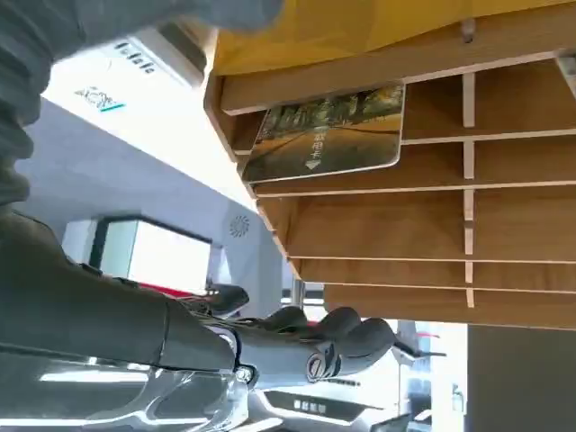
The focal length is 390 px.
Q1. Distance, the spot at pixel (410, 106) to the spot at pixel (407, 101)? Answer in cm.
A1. 0.3

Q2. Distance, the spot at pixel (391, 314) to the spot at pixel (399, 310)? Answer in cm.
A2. 0.6

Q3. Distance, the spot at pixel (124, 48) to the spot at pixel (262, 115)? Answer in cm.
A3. 7.5

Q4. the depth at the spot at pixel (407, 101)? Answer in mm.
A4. 159

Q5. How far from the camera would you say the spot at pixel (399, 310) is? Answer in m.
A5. 0.249

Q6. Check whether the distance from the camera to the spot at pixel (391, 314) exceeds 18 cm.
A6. yes

